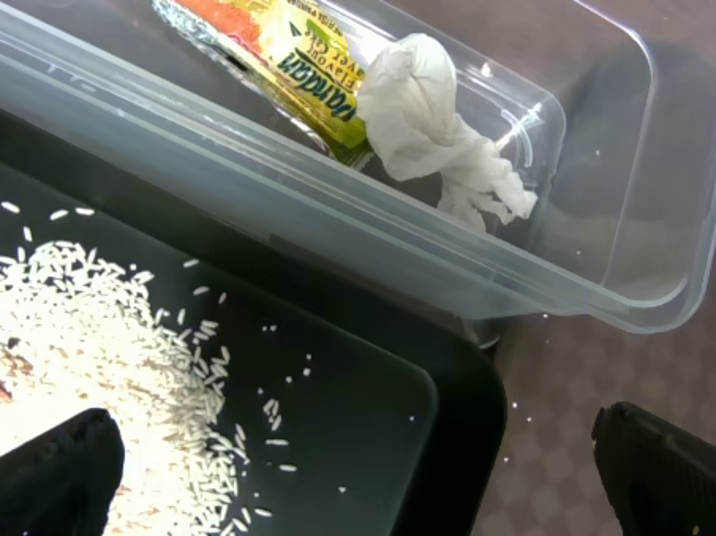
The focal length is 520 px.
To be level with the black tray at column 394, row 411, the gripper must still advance 9 cm.
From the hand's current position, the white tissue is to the right.
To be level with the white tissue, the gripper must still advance 12 cm.
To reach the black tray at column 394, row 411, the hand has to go right.
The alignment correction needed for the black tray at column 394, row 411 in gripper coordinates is 2 cm to the right and 8 cm down.
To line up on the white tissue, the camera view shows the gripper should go up.
